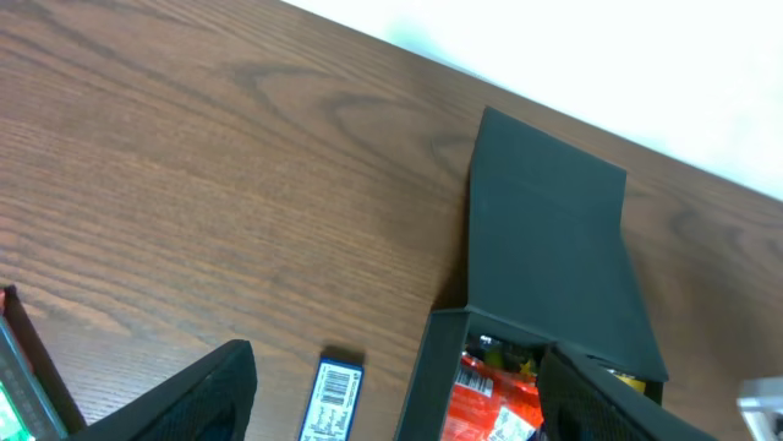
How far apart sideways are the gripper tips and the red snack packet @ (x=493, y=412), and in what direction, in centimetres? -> Should be 7.9 centimetres to the right.
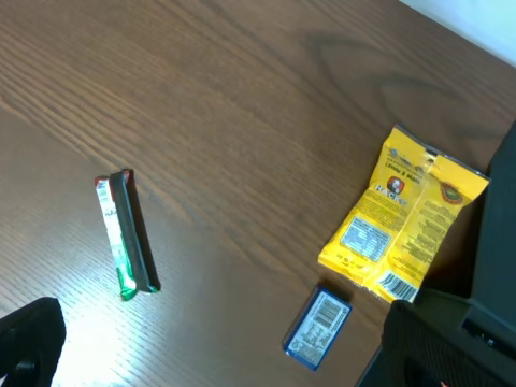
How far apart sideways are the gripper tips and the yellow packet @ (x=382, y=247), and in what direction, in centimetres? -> Should be 16.7 centimetres to the right.
